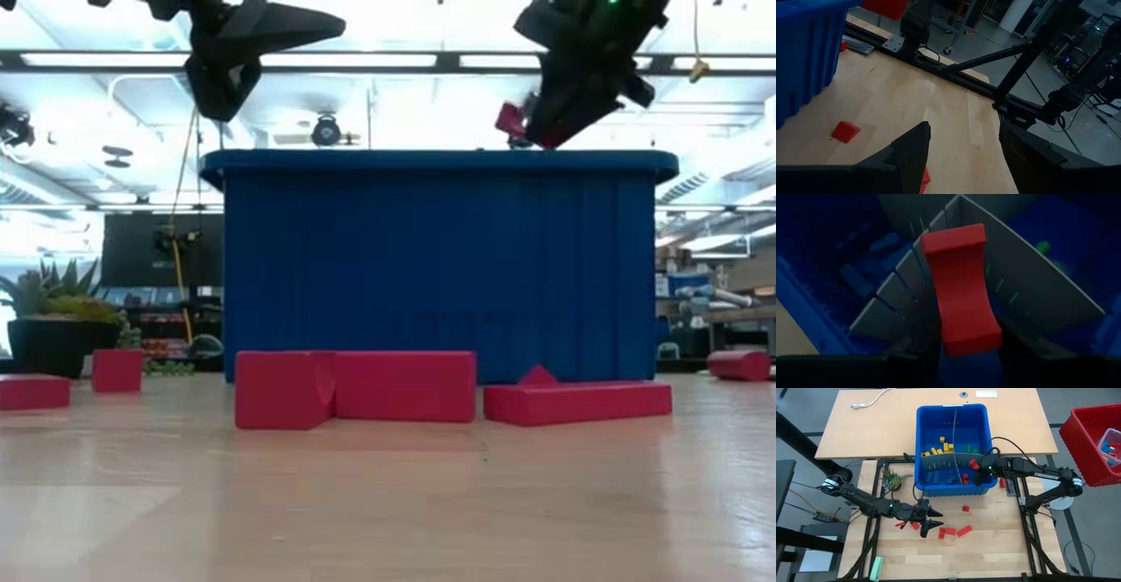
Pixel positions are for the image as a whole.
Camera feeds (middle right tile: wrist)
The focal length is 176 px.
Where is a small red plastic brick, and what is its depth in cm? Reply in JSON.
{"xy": [961, 290], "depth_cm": 9.8}
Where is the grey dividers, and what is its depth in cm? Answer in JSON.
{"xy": [905, 285], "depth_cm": 21.2}
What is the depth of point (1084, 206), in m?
0.414
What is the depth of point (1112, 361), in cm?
3.6
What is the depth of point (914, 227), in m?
0.355
